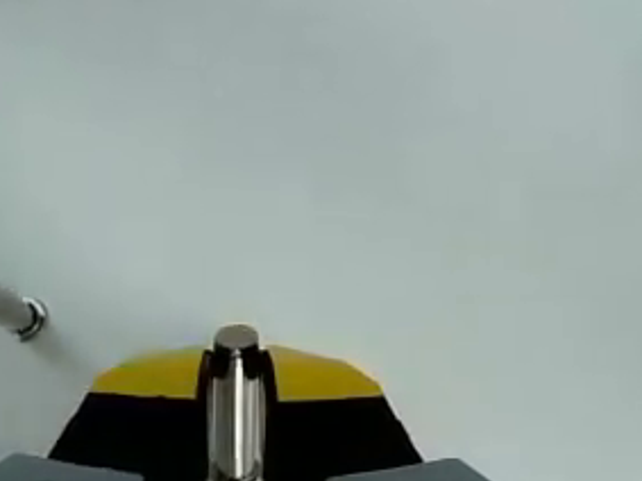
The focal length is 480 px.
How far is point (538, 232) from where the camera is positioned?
0.690ft

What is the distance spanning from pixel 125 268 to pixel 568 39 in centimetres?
29.5

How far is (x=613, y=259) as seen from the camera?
0.709ft

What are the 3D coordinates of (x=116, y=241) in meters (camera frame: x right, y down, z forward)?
(-0.074, 0.002, 0.166)

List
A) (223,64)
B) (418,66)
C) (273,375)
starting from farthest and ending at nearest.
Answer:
(418,66) > (223,64) > (273,375)

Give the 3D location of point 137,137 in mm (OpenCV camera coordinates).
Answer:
(-74, -41, 181)

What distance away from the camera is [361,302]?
180 millimetres

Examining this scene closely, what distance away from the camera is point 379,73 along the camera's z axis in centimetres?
22.1

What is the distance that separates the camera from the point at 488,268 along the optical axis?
7.77 inches

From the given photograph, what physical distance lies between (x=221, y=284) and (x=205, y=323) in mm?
15

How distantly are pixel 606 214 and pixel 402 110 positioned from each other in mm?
127

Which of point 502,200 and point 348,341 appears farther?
point 502,200

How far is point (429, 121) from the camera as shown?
21.7cm

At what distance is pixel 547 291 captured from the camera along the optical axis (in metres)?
0.200

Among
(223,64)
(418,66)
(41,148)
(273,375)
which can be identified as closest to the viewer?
(273,375)

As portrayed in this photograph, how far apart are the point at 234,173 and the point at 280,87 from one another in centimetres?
4.8

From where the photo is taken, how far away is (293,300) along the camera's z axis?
0.572 ft

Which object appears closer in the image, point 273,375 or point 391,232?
point 273,375

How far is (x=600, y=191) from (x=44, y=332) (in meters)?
0.266

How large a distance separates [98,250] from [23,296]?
0.034 metres

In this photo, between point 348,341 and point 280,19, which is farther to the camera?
point 280,19

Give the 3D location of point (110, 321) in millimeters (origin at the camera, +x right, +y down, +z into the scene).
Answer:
(-72, 31, 156)

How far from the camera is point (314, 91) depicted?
208mm
